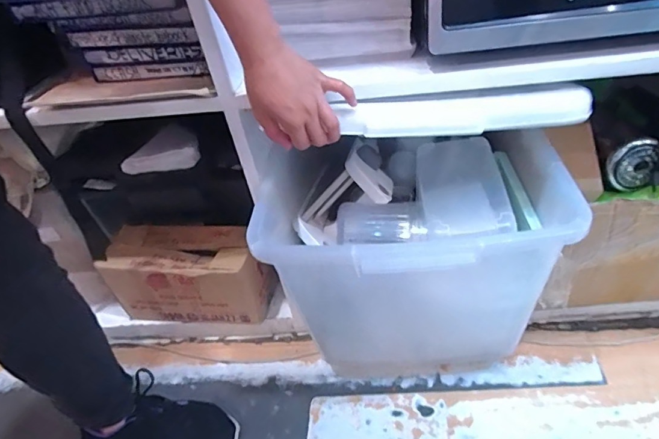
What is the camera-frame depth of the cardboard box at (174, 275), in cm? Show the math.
Opposite edges: (97, 271), (275, 271)
Actual size across the view ~ 32.5 cm
Apparent size = 275 - 97 = 178 px
Focal length ~ 420 px
Depth = focal length * actual size / apparent size = 420 * 32.5 / 178 = 76.7 cm
